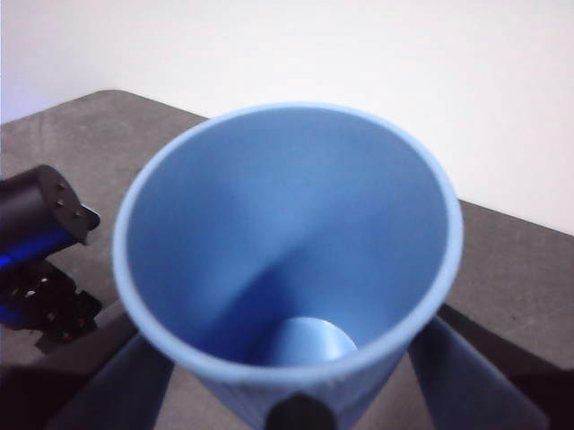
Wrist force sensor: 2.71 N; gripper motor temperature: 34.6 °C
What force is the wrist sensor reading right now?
2.71 N
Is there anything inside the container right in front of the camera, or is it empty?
It appears to be empty.
How far back from the lens is the cup at x=287, y=260 in m?
0.148m
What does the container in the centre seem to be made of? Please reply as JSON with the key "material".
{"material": "plastic"}
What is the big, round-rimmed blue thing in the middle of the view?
It looks like a blue cup.
Guess how far point x=52, y=289 is from the lens. (in m)
0.376m
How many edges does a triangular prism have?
A triangular prism has nine edges.
